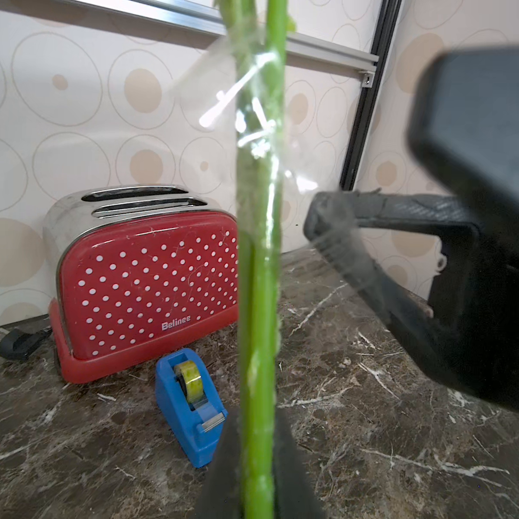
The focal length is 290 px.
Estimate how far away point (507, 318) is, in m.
0.103
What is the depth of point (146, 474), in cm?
29.8
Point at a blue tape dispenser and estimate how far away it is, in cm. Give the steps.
Pixel: (189, 402)
Endpoints: (166, 419), (218, 395)
Size in the image = sqrt((218 - 166)^2 + (419 - 395)^2) = 57 px
Real size ≈ 6.3 cm
Depth = focal length * real size / size in the image = 290 * 6.3 / 57 = 32.1 cm
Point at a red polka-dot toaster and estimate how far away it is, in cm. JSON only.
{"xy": [140, 245], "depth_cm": 34.1}
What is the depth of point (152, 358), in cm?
40.9
